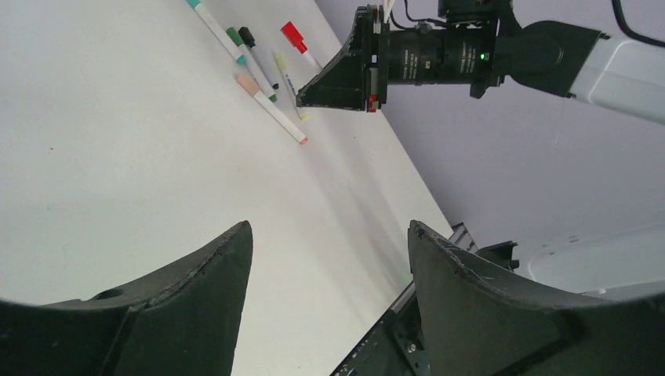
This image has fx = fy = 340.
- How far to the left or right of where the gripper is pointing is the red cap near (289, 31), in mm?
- Estimate: 45 mm to the left.
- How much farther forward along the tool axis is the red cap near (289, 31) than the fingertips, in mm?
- The red cap near (289, 31): 273 mm.
